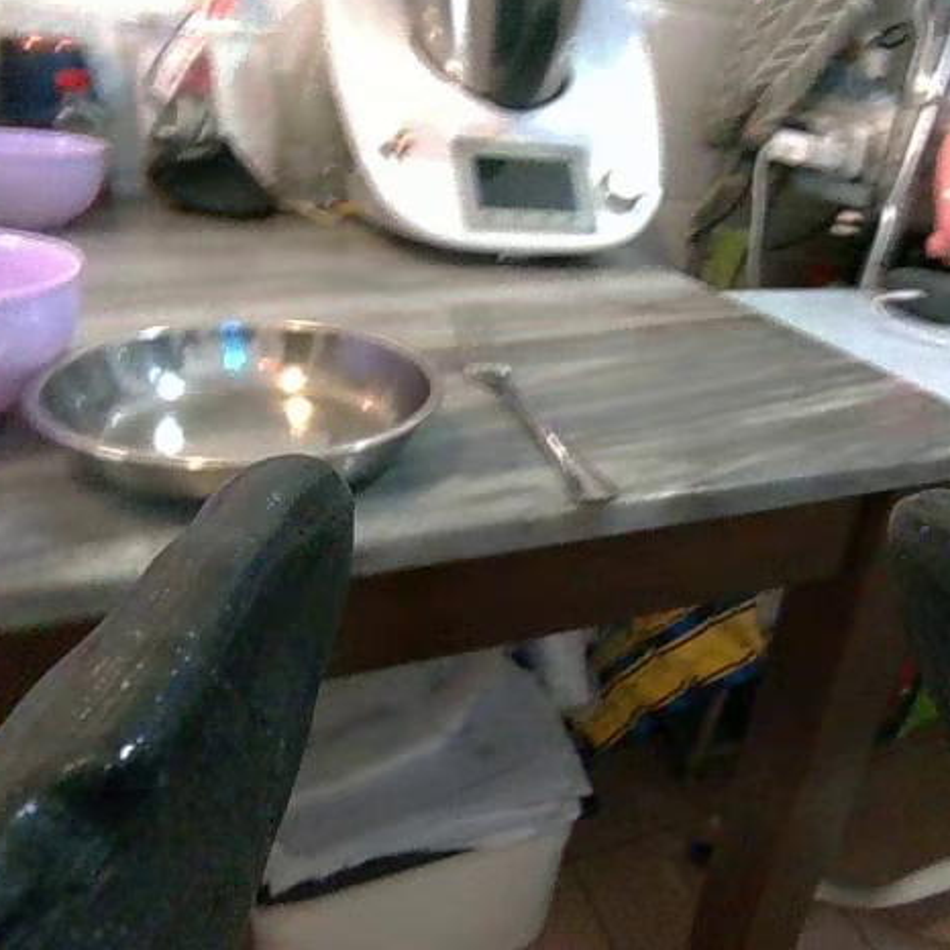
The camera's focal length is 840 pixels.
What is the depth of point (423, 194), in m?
0.647
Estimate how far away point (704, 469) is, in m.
0.375
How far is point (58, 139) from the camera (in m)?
0.651
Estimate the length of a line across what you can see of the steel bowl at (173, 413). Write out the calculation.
Actual size ≈ 14.8 cm
Endpoints: (30, 426), (430, 390)
Size in the image = √((430 - 30)² + (426 - 390)²) = 402 px
